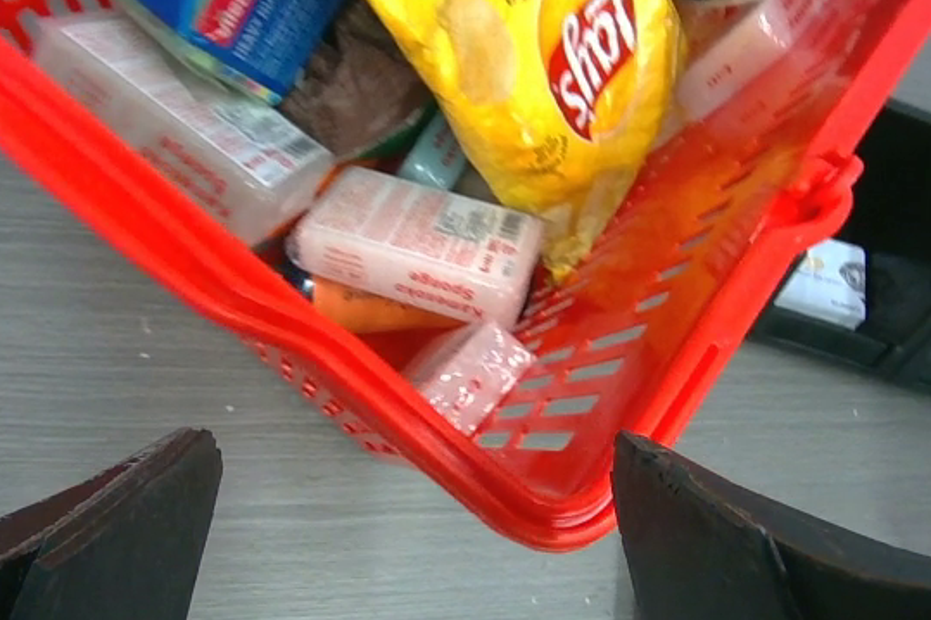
Determine whether the yellow crisp bag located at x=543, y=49 is within 10 centimetres of the end-effector fingertips. no
